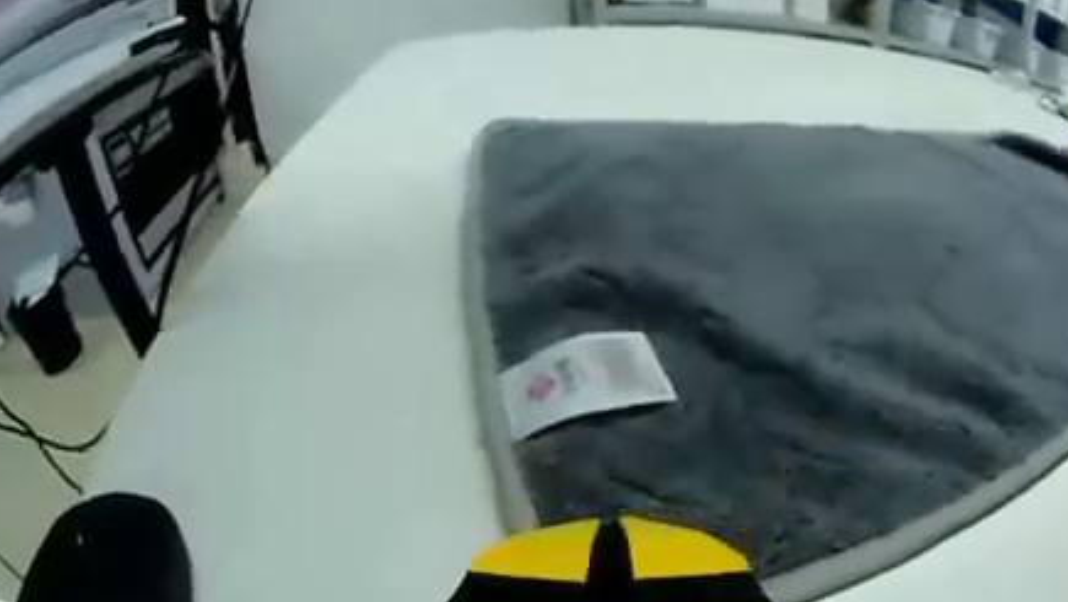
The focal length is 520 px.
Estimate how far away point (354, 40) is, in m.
2.137
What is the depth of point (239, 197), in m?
2.150
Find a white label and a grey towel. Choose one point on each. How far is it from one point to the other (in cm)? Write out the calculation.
White label: pixel (592, 372), depth ≈ 16.7 cm
Grey towel: pixel (892, 323), depth ≈ 18.9 cm
Difference in the image plane ≈ 12.2 cm
Depth difference = 18.9 − 16.7 = 2.2 cm
Total distance = √(difference in the image plane² + depth difference²) = √(12.2² + 2.2²) = 12.4 cm
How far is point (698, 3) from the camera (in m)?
2.236
